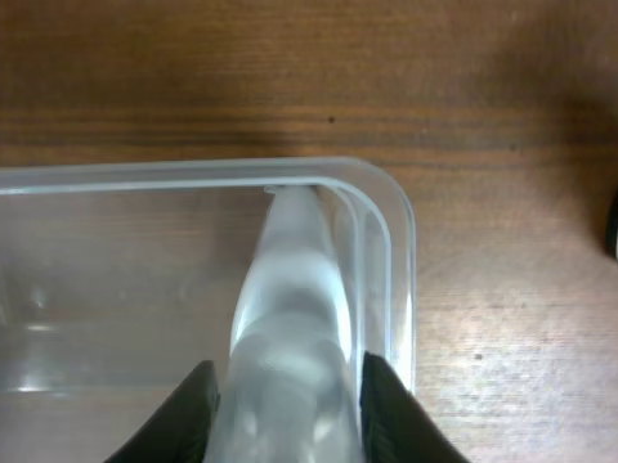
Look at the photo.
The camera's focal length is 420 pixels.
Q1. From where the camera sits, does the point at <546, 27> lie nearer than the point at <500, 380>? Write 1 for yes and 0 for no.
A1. 1

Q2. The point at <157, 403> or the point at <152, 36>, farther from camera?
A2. The more distant is the point at <157, 403>.

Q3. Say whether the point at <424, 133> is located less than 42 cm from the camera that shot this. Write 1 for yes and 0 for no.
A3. 1

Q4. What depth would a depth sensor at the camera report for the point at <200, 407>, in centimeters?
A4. Roughly 7.4 cm from the viewpoint.

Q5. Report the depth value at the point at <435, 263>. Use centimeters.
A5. 21.7 cm, roughly.

